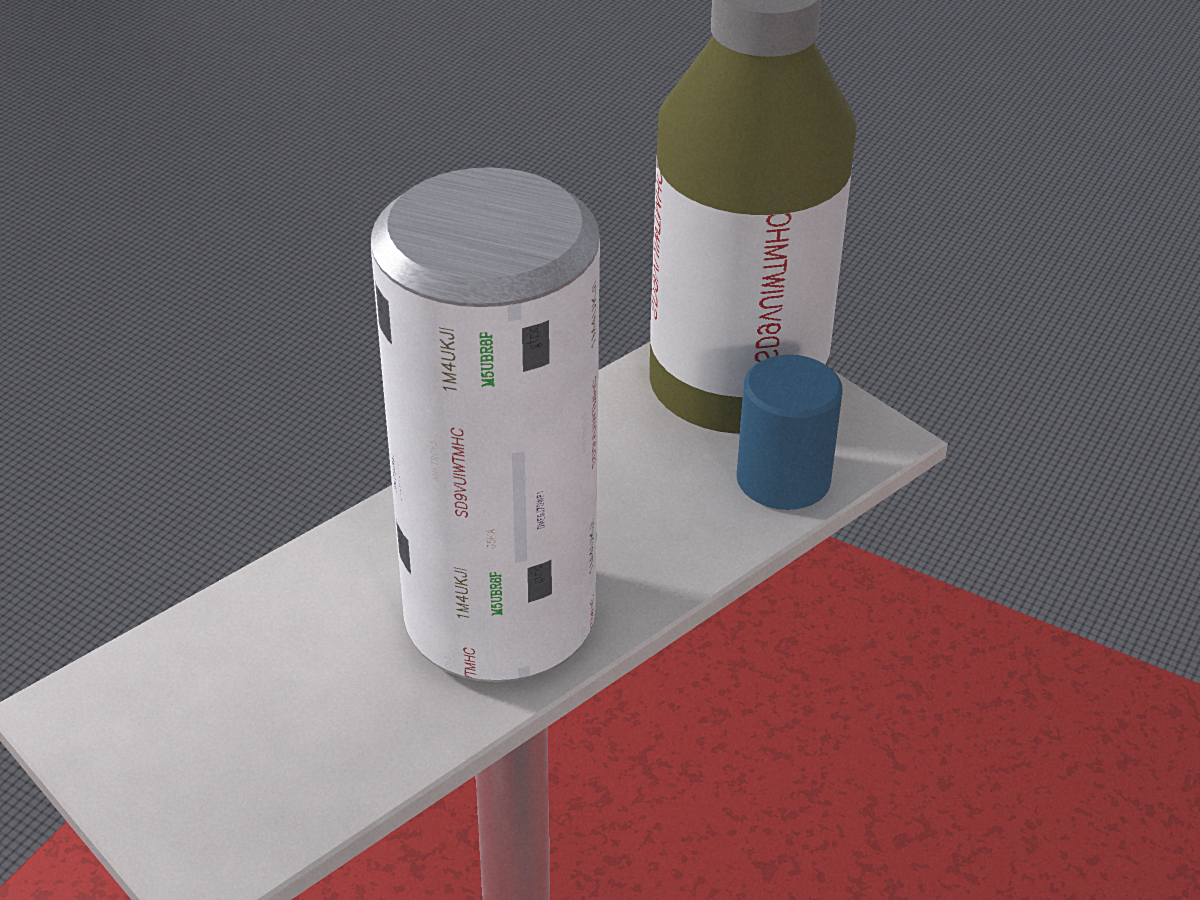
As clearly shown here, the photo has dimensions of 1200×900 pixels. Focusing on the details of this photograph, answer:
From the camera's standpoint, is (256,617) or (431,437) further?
(256,617)

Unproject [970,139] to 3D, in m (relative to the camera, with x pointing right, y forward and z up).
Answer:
(0.509, 2.492, 0.426)

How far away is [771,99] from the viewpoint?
501 mm

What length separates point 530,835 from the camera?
59.2 cm

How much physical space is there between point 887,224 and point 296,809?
77.44 inches

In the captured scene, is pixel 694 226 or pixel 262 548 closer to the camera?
pixel 694 226

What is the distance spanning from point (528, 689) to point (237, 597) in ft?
0.294

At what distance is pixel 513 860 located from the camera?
23.56 inches

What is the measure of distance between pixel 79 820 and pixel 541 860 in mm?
193

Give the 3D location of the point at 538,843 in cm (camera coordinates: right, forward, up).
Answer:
(-2.0, 59.8, -13.0)

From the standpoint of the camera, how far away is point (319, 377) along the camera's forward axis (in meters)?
2.090

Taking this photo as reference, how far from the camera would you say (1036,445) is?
6.606 feet

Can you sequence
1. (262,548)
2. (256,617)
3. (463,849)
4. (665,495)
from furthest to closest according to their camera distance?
(262,548) → (463,849) → (665,495) → (256,617)

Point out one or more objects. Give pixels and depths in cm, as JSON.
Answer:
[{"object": "bottle", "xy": [747, 208], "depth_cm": 51.3}]

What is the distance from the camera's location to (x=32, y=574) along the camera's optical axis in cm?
184.8

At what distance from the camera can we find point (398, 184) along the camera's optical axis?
2393mm

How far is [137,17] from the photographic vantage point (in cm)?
272.7

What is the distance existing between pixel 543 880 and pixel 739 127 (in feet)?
0.875
